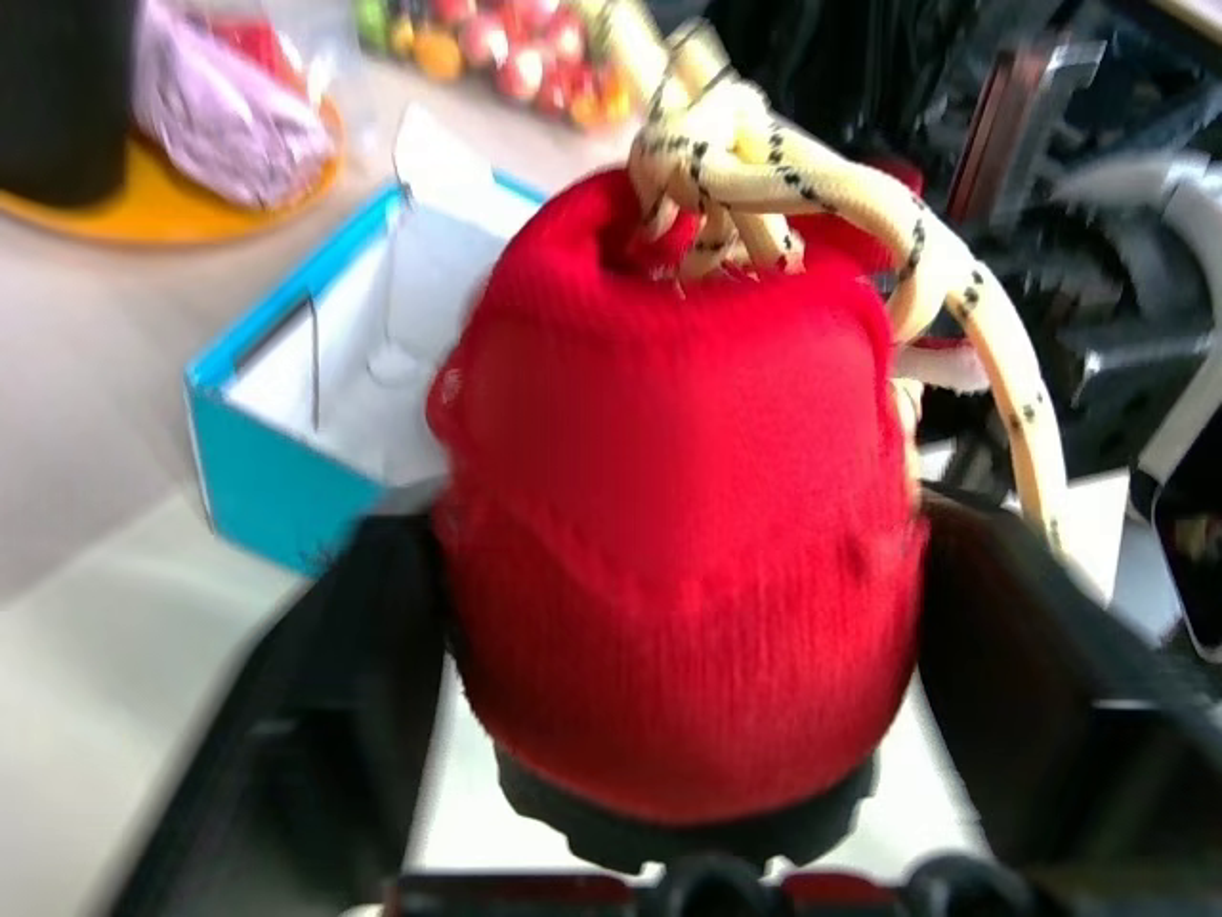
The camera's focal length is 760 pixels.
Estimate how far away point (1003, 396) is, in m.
0.085
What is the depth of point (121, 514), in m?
0.282
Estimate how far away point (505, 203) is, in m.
0.328
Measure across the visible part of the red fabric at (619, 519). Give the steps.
Real span: about 5.1 cm
Edge pixels: (435, 532), (911, 501)
Span in the image = sqrt((911 - 435)^2 + (532 - 501)^2) = 477 px
